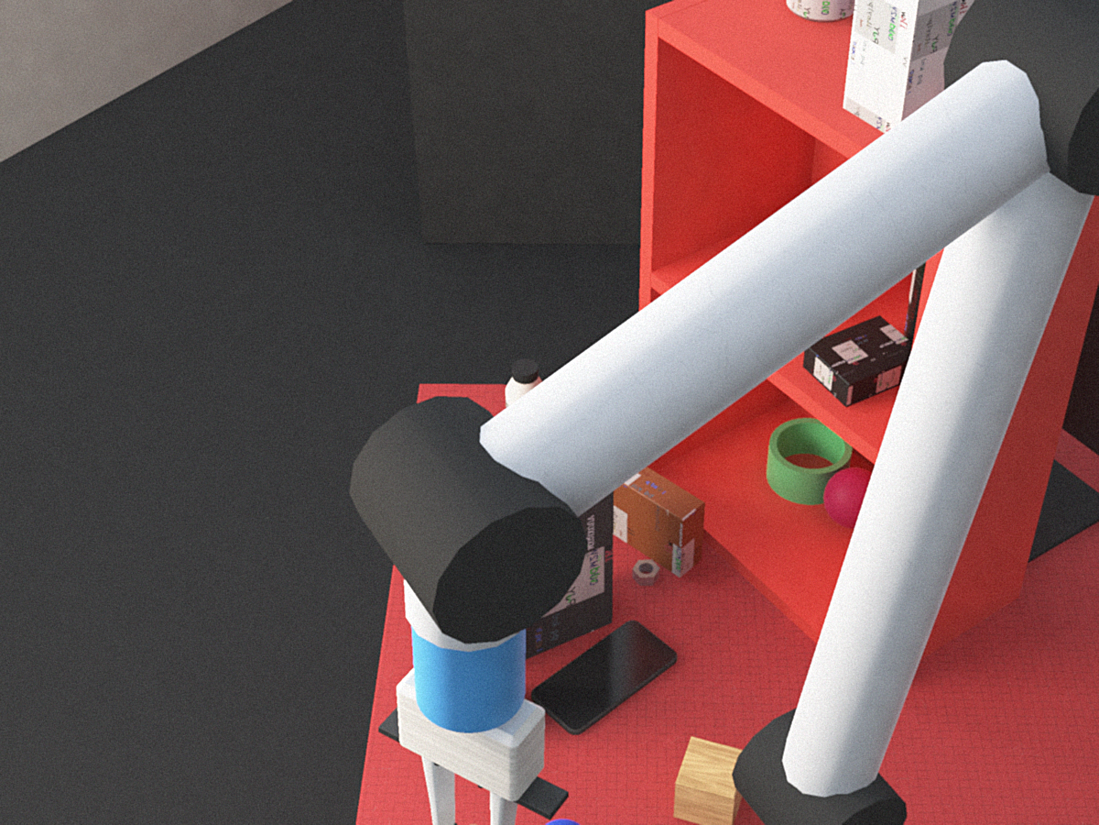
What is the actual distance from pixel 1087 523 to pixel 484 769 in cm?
102.4

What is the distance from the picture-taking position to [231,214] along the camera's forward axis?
3.708m

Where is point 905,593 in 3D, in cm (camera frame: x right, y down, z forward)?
(25.1, 12.8, 117.4)

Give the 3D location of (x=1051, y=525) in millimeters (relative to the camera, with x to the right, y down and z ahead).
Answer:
(555, 125, 1836)

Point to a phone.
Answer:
(603, 676)

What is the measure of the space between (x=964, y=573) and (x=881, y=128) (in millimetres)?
513

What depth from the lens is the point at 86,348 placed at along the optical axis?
3.365 metres

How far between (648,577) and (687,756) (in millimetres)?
271

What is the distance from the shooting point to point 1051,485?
1883mm

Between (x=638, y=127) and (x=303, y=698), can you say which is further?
(x=638, y=127)

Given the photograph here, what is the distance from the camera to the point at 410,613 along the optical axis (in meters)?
0.975

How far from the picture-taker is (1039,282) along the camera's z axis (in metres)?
1.021

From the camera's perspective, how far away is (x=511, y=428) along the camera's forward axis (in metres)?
0.928

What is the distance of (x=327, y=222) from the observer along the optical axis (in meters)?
3.680

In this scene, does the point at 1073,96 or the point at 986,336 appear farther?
the point at 986,336

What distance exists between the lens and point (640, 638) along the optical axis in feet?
5.670

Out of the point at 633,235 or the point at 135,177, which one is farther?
the point at 135,177

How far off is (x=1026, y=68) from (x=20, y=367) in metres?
2.730
